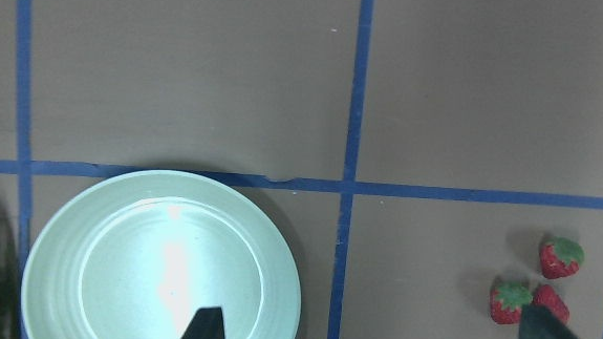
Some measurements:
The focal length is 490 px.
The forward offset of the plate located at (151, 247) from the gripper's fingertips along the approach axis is 0.201 m.
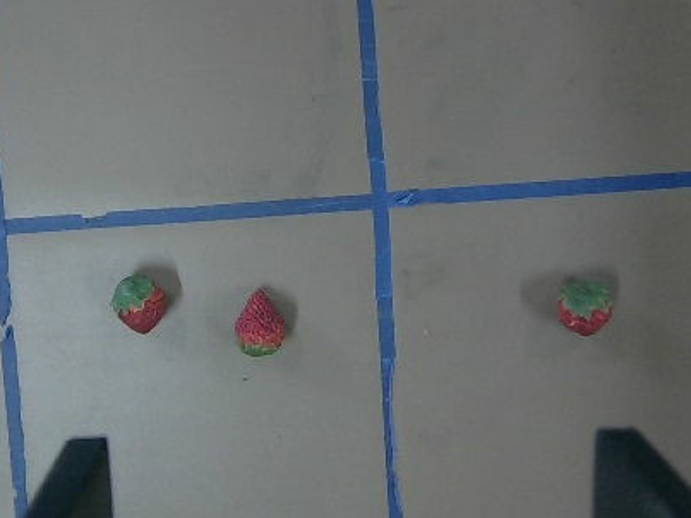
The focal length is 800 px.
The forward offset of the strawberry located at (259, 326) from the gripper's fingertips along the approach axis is 0.316 m.
